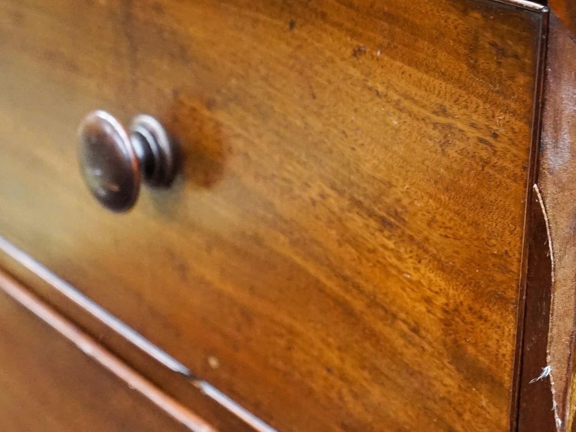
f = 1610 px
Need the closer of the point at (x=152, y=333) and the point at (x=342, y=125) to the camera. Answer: the point at (x=342, y=125)
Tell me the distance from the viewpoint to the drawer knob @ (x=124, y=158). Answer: about 79.7 centimetres
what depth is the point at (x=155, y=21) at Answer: about 79.0 centimetres
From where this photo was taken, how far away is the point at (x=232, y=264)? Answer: about 79.2 centimetres
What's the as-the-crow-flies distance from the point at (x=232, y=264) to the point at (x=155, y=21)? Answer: about 12.5 centimetres
